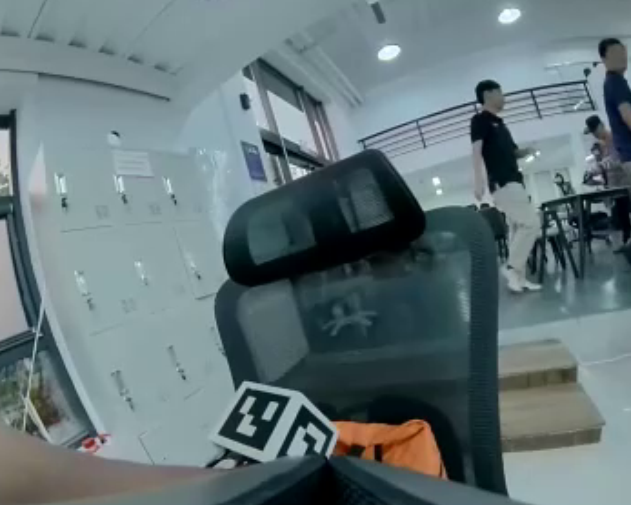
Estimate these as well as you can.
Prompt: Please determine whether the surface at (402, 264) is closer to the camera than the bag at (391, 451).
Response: no

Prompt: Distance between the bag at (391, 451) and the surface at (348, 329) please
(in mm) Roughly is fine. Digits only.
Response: 202

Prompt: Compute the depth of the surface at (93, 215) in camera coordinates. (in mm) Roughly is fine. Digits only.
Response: 1091

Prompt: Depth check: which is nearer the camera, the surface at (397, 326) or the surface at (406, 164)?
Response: surface at (397, 326)

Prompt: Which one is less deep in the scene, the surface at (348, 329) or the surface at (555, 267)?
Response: surface at (348, 329)

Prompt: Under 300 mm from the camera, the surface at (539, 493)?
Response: no

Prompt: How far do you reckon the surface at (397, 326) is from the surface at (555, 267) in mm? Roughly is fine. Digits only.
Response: 3119

